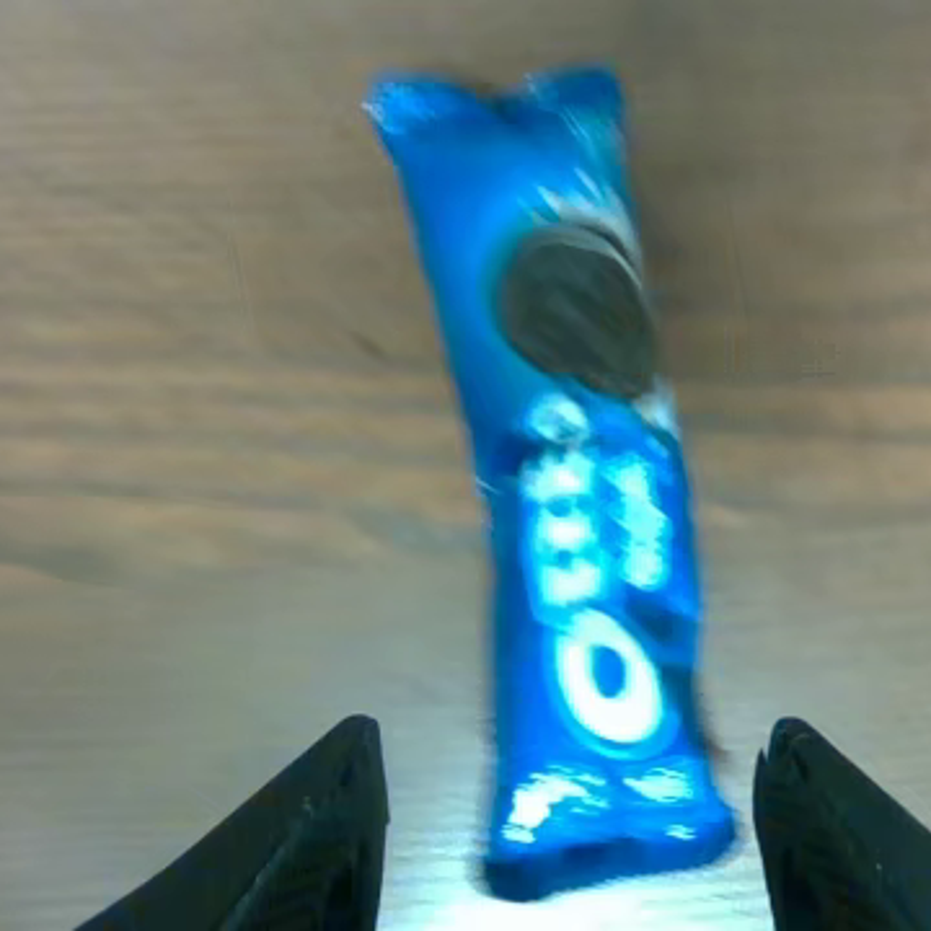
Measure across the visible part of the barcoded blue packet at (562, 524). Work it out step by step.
Physical span: about 18.0 cm
Opposite edges: (496, 93), (617, 875)
Span in pixels = sqrt((617 - 496)^2 + (875 - 93)^2) = 791 px
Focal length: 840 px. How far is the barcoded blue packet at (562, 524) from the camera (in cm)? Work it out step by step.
Depth = focal length * physical span / span in pixels = 840 * 18.0 / 791 = 19.1 cm
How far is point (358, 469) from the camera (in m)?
0.214
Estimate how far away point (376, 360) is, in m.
0.216
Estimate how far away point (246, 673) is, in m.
0.212
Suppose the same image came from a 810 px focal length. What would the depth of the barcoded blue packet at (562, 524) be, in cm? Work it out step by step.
Depth = focal length * physical span / span in pixels = 810 * 18.0 / 791 = 18.4 cm
